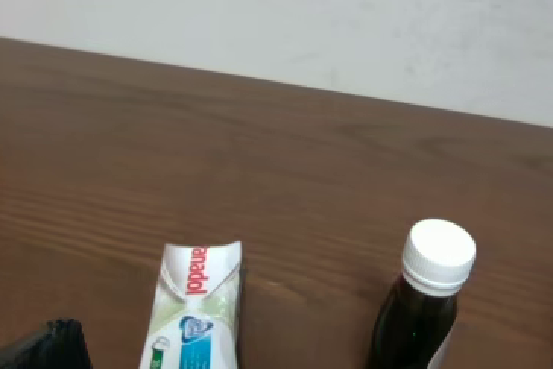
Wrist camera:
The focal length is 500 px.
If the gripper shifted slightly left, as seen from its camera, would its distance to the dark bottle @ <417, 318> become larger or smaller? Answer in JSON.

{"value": "larger"}

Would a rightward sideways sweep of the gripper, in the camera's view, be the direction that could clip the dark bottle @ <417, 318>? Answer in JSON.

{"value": "yes"}

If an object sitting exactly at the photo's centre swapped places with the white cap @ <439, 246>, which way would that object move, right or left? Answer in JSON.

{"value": "right"}

